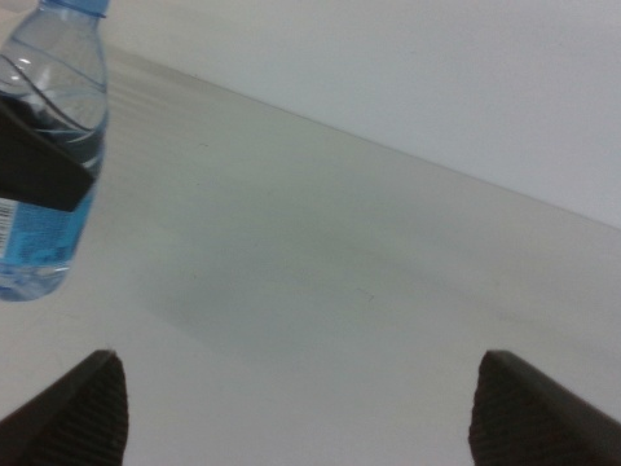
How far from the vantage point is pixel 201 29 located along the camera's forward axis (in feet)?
2.32

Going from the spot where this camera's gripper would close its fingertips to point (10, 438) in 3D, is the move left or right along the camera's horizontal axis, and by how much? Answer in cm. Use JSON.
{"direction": "left", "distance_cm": 4.0}

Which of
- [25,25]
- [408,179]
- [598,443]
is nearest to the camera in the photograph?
[598,443]

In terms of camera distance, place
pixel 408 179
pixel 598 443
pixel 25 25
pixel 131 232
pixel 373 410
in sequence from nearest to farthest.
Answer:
pixel 598 443 < pixel 25 25 < pixel 373 410 < pixel 131 232 < pixel 408 179

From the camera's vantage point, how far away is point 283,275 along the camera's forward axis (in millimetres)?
502

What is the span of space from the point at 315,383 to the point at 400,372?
6.3cm

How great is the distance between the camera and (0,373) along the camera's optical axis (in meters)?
0.41

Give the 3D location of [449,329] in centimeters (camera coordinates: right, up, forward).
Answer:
(10.8, -7.5, 46.4)

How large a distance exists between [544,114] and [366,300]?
0.780 feet

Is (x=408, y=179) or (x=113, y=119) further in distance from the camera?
(x=113, y=119)

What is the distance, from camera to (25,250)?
0.25 m

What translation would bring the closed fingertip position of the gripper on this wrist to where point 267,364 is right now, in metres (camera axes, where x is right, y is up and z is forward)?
(-0.030, -0.065, 0.310)

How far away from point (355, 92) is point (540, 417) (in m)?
0.57

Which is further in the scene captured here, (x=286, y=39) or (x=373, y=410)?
(x=286, y=39)

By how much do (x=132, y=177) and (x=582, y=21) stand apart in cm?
43.6

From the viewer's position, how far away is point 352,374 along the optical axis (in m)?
0.42

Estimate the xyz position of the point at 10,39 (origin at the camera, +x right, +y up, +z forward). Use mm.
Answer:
(-129, 84, 246)

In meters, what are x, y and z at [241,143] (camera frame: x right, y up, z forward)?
(-0.079, 0.103, 0.668)

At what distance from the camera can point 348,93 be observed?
2.112 feet

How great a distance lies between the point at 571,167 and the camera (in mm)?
558

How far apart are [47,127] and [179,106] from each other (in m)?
0.50

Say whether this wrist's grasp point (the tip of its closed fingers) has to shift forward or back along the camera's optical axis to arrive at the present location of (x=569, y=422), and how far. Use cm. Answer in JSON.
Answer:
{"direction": "back", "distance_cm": 3.0}

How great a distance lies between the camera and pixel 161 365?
42.3 centimetres

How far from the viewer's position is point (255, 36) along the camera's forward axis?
0.67 metres

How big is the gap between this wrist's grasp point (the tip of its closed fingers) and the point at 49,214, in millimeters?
181

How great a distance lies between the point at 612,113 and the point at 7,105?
1.548 feet
